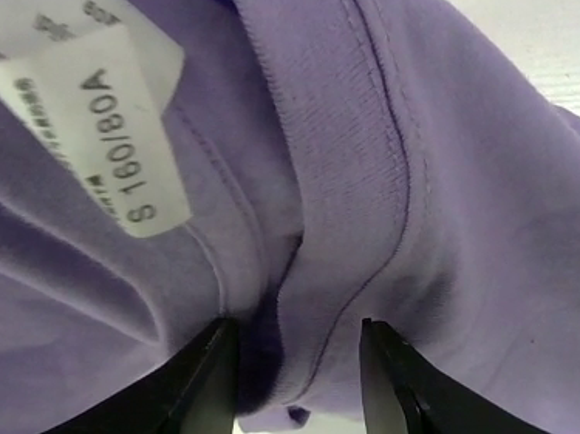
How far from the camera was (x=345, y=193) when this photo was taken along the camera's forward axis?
0.11 m

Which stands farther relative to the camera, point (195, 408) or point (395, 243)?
point (395, 243)

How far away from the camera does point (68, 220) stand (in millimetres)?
109

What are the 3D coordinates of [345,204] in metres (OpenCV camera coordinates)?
(0.010, -0.002, 0.109)

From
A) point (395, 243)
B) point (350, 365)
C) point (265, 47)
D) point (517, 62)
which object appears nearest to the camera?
point (265, 47)

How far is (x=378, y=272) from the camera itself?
0.12 meters

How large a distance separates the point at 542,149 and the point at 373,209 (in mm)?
39

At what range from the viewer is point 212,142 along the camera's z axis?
106mm

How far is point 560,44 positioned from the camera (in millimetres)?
293

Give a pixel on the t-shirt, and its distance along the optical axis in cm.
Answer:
[504, 237], 13.3 cm

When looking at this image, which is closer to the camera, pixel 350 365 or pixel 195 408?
pixel 195 408

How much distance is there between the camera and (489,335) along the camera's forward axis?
15.6cm

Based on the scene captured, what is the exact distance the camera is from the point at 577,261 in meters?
0.14

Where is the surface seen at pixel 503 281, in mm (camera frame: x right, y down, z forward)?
(50, 15, 143)

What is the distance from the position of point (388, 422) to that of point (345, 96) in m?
0.06

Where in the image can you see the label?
(79, 98)

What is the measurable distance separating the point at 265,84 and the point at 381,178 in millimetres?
26

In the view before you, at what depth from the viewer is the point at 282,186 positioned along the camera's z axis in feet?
0.37

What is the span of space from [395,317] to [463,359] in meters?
0.03
